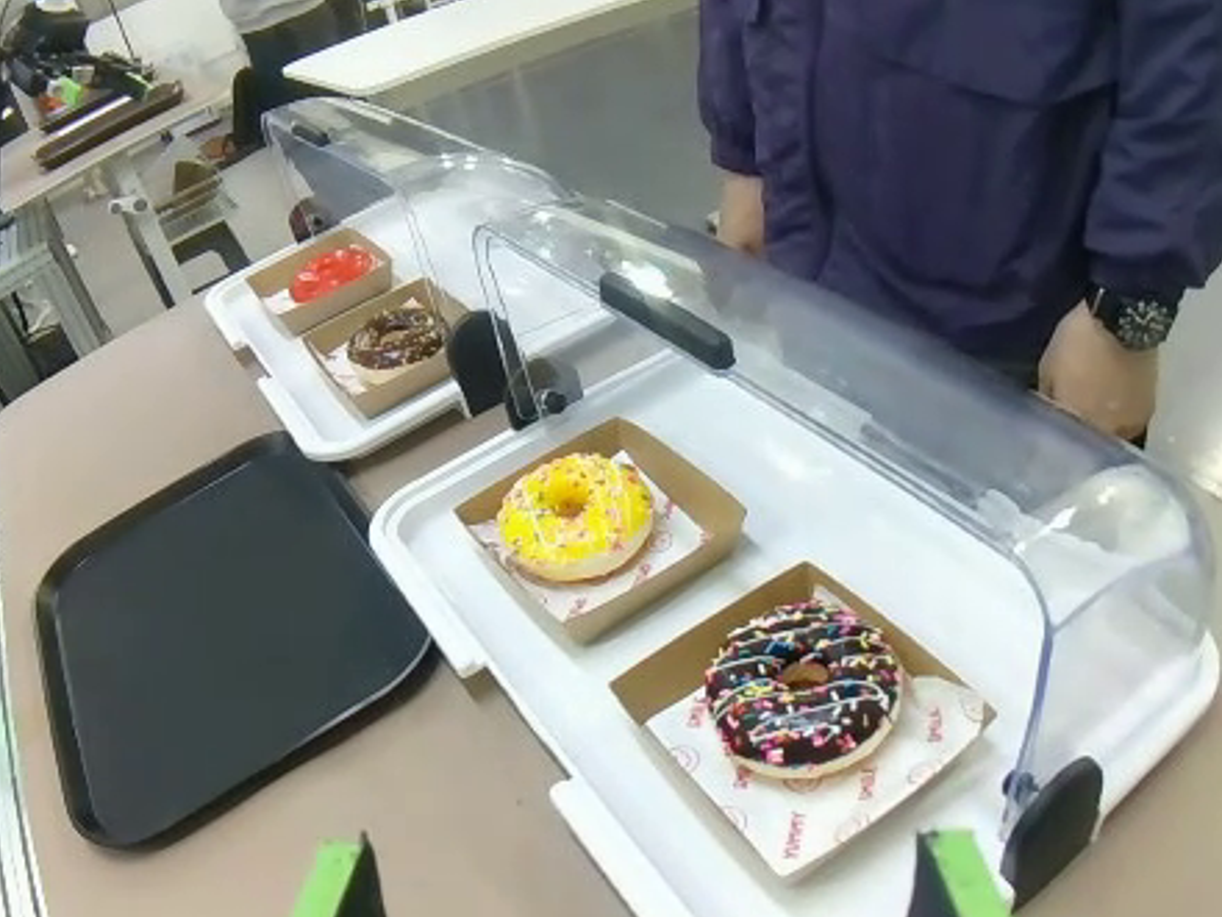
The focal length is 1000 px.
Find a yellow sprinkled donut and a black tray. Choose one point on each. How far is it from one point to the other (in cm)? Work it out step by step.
Yellow sprinkled donut: pixel (579, 518), depth ~ 58.9 cm
Black tray: pixel (226, 621), depth ~ 64.9 cm
Difference across the image ~ 25.2 cm
Depth difference = 64.9 - 58.9 = 6.0 cm
Straight-line distance = sqrt(difference across the image**2 + depth difference**2) = sqrt(25.2**2 + 6.0**2) = 25.9 cm
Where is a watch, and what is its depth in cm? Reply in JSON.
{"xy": [1140, 318], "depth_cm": 60.3}
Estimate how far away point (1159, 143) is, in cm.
52.3
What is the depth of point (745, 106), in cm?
83.7
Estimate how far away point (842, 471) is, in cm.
61.3
